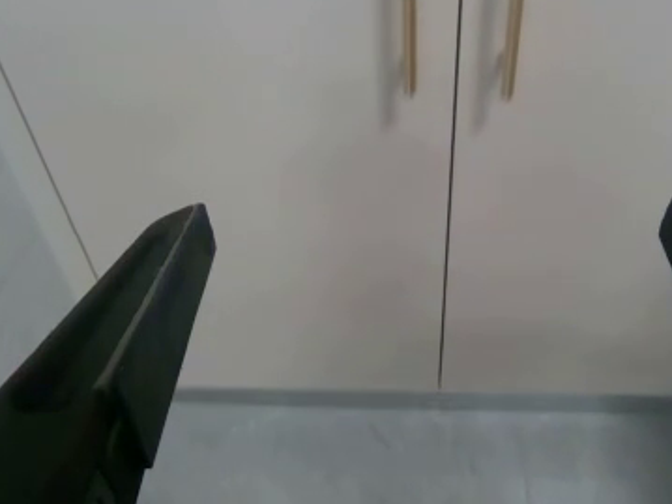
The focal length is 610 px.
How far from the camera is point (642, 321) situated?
0.691m

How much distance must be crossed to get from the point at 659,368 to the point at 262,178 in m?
0.554

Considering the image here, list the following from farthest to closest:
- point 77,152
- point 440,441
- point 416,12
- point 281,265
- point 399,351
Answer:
point 440,441
point 399,351
point 281,265
point 77,152
point 416,12

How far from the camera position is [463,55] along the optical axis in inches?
19.77

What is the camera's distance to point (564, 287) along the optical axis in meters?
0.669

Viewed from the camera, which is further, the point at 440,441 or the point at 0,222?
the point at 440,441

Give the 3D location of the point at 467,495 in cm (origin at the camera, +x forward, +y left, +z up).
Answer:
(82.7, -18.2, -33.9)

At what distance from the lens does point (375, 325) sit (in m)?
0.745

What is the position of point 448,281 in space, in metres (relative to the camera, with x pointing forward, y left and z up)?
(0.684, -0.129, -0.034)

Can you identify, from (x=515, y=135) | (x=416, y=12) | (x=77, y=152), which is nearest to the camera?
(x=416, y=12)

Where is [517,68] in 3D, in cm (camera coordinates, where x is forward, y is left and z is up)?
(50.4, -15.5, 15.7)

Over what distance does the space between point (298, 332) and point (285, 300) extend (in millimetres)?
58

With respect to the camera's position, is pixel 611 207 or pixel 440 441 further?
pixel 440 441

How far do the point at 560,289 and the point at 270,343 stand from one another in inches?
14.33

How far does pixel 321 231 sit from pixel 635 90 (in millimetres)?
335

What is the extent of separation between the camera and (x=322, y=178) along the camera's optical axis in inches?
23.83

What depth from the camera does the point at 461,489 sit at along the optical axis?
2.735ft

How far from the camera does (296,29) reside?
504 millimetres

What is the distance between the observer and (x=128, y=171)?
62.4cm

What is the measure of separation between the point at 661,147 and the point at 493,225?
178mm

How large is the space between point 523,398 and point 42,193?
2.260 ft

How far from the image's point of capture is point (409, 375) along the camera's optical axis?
806mm

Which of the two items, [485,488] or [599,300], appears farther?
[485,488]
